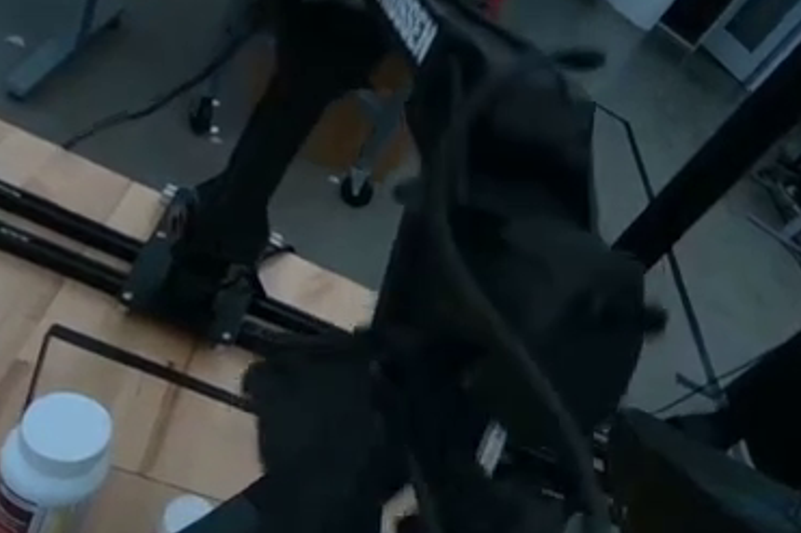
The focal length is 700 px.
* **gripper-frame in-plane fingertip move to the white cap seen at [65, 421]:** Left 24.8 centimetres; down 15.1 centimetres.
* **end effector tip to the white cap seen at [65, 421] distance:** 41.2 centimetres.
